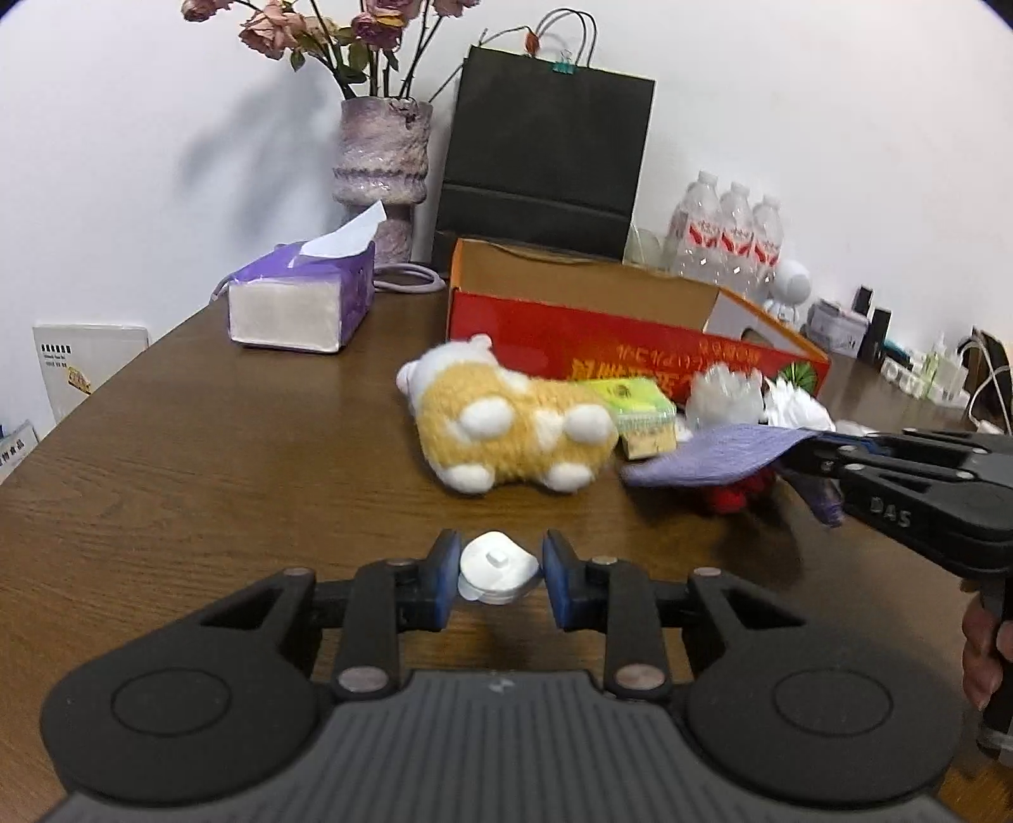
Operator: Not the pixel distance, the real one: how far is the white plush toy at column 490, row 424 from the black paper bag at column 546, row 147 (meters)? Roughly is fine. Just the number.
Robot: 0.49
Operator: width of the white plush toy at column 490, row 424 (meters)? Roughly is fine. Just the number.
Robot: 0.07
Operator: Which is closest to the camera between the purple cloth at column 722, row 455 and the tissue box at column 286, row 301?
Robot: purple cloth
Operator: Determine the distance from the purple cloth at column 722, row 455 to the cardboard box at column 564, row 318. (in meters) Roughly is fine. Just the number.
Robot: 0.14
